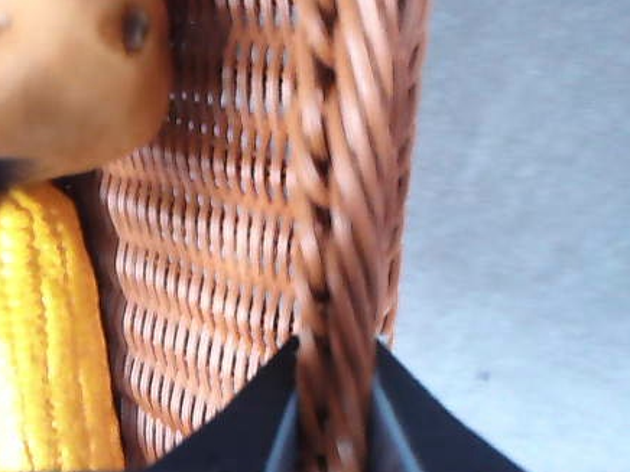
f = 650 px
Q: what is distance of pixel x=554, y=132 to the camera
Give it in metres.
A: approx. 0.326 metres
Q: Between the potato near x=23, y=54 and pixel x=526, y=33, which is nearer the lens?
A: the potato near x=23, y=54
Q: What's the distance to pixel x=3, y=227 from the camera position, in metres?
A: approx. 0.205 metres
